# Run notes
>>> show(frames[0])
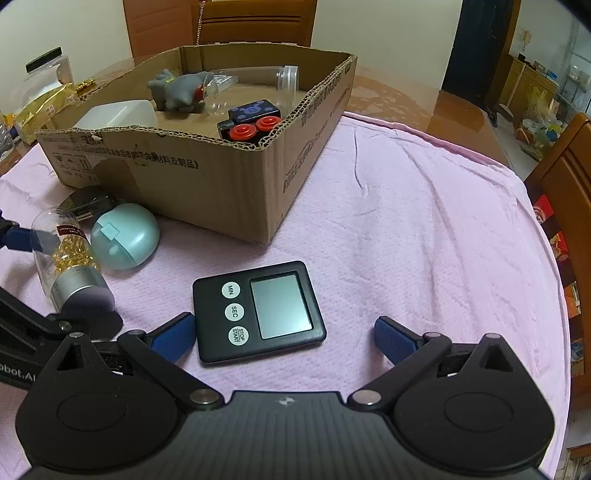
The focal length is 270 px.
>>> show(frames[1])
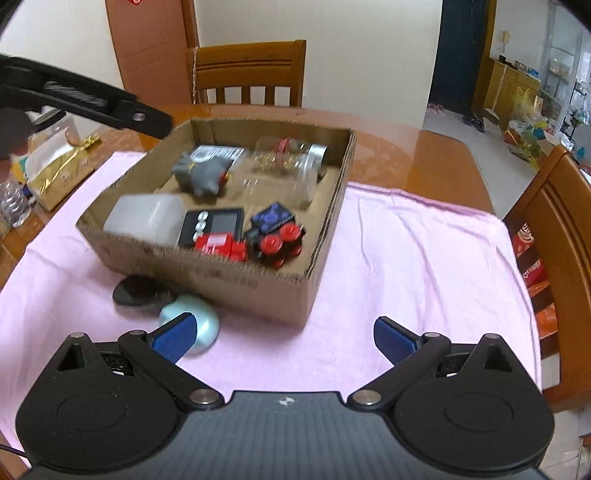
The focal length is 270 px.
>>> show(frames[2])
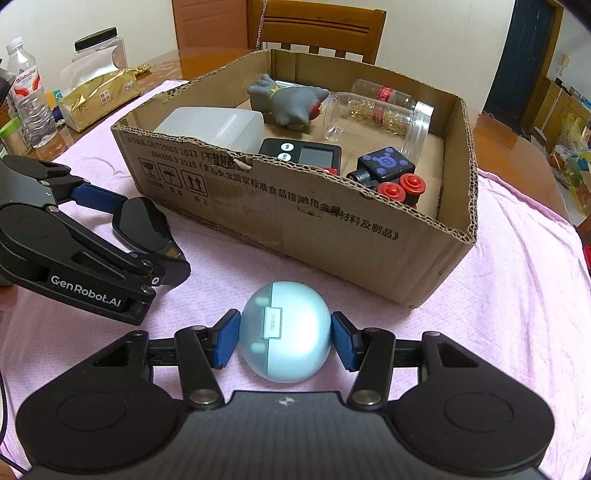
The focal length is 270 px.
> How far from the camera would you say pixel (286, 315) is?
12.9 centimeters
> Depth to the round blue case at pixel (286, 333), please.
12.5 centimeters
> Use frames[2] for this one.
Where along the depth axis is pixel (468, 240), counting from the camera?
10.5 centimeters
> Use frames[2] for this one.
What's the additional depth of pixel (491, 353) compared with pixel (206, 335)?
4.4 centimeters
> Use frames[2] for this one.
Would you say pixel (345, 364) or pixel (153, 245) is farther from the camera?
Pixel (153, 245)
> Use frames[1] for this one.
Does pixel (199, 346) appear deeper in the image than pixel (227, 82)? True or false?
False
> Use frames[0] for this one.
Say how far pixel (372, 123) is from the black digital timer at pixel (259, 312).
25.5 centimeters
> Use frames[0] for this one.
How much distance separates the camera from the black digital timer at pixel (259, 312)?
14.7 centimeters
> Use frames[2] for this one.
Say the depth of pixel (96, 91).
29.8 centimeters
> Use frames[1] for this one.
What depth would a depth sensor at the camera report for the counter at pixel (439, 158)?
42.1 centimeters
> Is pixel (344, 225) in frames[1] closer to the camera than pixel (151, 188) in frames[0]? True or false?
False
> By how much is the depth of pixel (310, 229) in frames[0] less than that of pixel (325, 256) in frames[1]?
6.2 centimeters
